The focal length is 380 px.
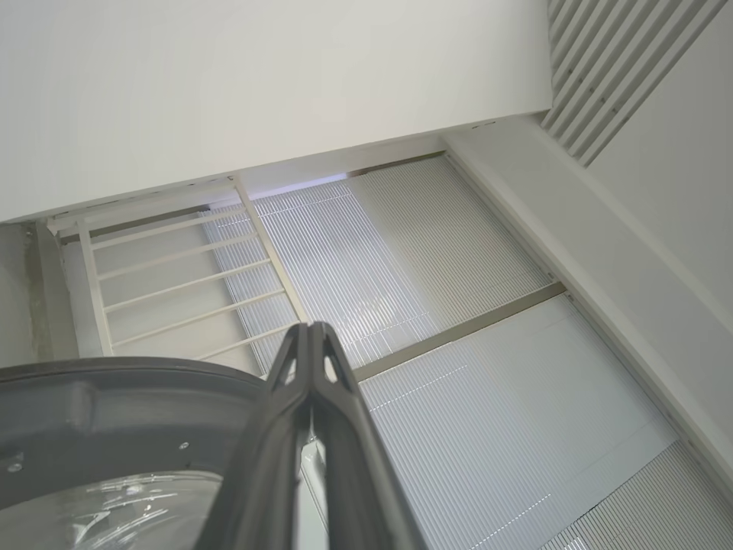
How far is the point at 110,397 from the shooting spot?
0.21m

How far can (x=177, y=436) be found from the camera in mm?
240

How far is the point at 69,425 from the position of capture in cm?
18.6

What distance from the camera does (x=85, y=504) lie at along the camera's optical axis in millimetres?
223

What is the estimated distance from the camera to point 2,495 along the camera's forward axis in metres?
0.18

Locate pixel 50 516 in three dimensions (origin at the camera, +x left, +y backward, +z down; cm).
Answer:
(19.9, -20.7, 15.4)

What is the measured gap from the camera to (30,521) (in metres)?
0.20

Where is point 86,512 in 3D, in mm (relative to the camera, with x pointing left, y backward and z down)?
(186, -223, 160)

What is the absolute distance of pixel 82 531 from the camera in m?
0.22

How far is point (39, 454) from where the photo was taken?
0.18 metres

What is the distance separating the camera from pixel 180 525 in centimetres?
27.9
